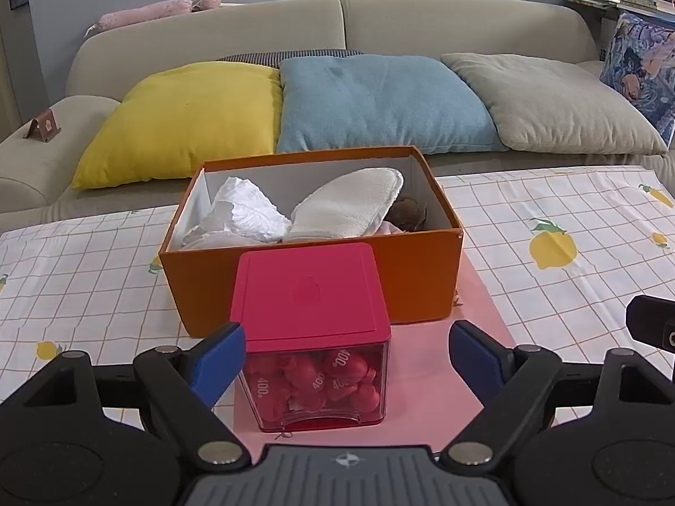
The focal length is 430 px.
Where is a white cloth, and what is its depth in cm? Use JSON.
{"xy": [352, 205], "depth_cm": 46.6}
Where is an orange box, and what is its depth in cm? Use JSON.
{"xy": [416, 264], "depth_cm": 40.9}
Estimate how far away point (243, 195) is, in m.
0.48
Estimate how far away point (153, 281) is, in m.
0.53
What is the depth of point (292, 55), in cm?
115.3
